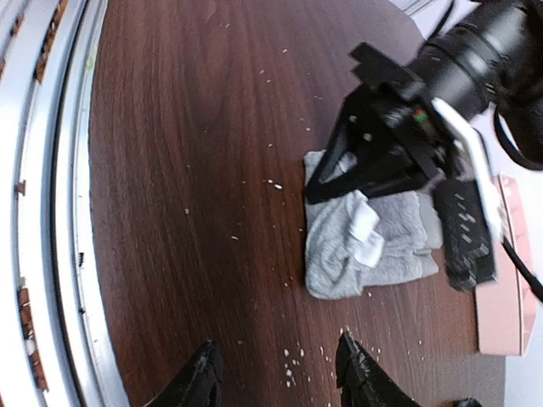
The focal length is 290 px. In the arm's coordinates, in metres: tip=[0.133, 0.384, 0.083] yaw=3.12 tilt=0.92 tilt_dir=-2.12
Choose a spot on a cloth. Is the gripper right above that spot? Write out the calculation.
Cloth: pixel (338, 258)
Going straight down, the gripper lands at: (209, 334)
Offset right in the image ≈ 0.062 m
Offset up in the image ≈ 0.044 m
Image right, in the arm's axes = (cos(yaw), sin(yaw)) = (cos(3.12), sin(3.12)) = (-1.000, 0.022)
Image up, in the arm's axes = (-sin(yaw), cos(yaw)) = (-0.022, -1.000)
Move = offset right × image right + offset up × image up = 0.062 × (-1.000, 0.022) + 0.044 × (-0.022, -1.000) = (-0.063, -0.043) m
New position = tip + move = (0.133, 0.384) + (-0.063, -0.043) = (0.070, 0.341) m
Distance to move = √((-0.063)² + (-0.043)²) = 0.076 m
Lined up (within 0.02 m)? 0.076 ≥ 0.02, so no
